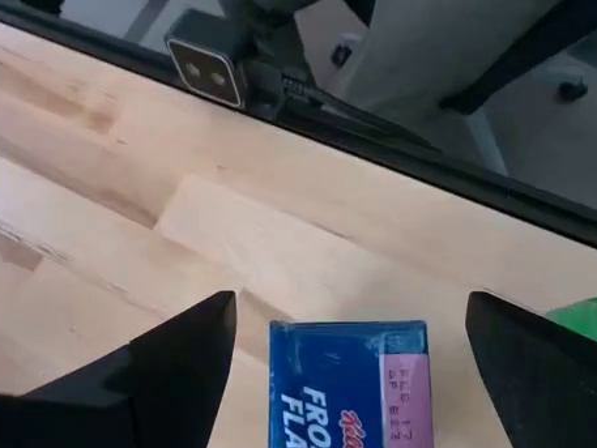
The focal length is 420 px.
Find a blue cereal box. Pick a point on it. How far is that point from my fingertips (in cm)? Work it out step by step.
Where the fingertips would meet: pixel (358, 312), depth ≈ 11.0 cm
Blue cereal box: pixel (349, 367), depth ≈ 11.4 cm
Ahead = object depth − fingertip depth = 11.4 − 11.0 = 0.4 cm
Right of the fingertips ≈ -0.2 cm
Down from the fingertips ≈ 1.6 cm
Total distance = √(ahead² + right² + down²) = √(0.4² + (-0.2)² + 1.6²) = 1.7 cm
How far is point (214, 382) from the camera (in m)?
0.090
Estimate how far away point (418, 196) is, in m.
0.253
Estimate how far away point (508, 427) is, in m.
0.088
